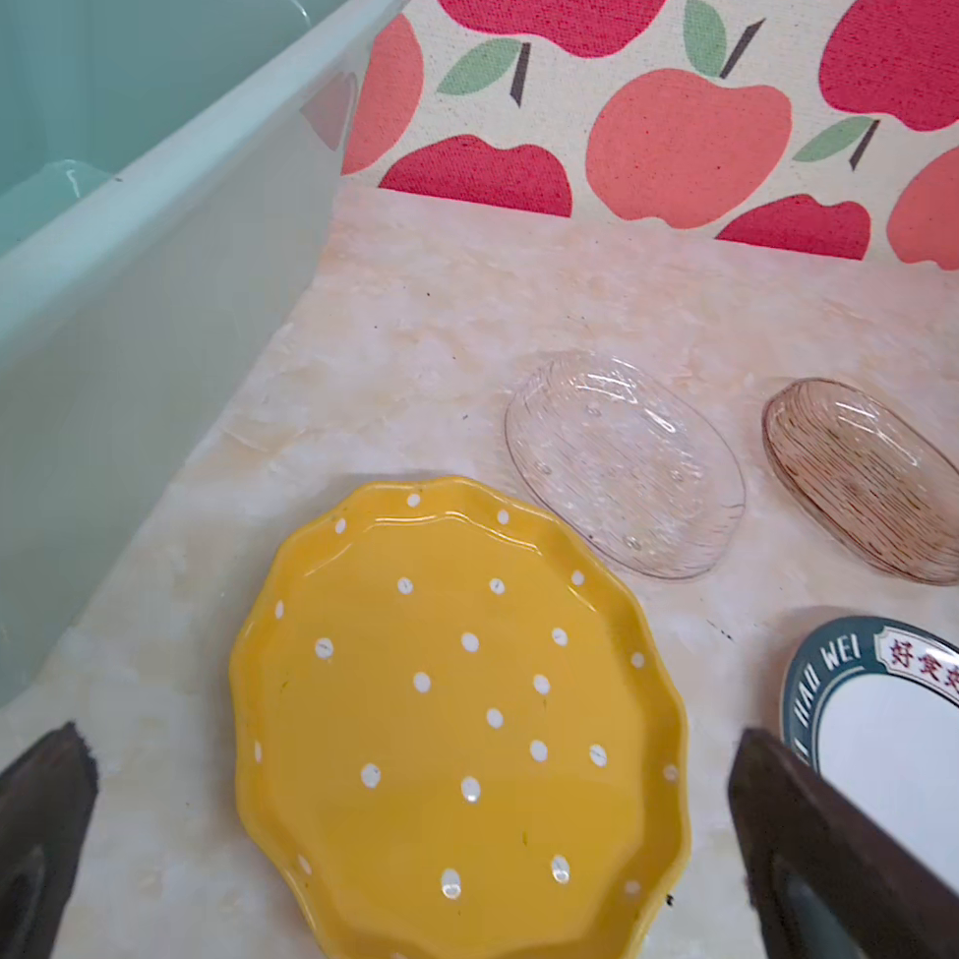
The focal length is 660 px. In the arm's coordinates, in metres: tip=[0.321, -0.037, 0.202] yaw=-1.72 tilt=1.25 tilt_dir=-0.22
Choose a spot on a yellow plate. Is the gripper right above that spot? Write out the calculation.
Yellow plate: pixel (457, 723)
Going straight down, the gripper lands at: (287, 947)
Error right in the image ≈ 0.063 m
Error up in the image ≈ 0.070 m
Image right, in the arm's axes = (cos(yaw), sin(yaw)) = (cos(-1.72), sin(-1.72)) = (-0.149, -0.989)
Image up, in the arm's axes = (-sin(yaw), cos(yaw)) = (0.989, -0.149)
Move = error right * image right + error up * image up = 0.063 * (-0.149, -0.989) + 0.070 * (0.989, -0.149) = (0.060, -0.073) m
Goal = tip + move = (0.321, -0.037) + (0.060, -0.073) = (0.381, -0.110) m
Distance to move = sqrt(0.060^2 + (-0.073)^2) = 0.094 m
Lined up (within 0.02 m)? 0.094 >= 0.02, so no
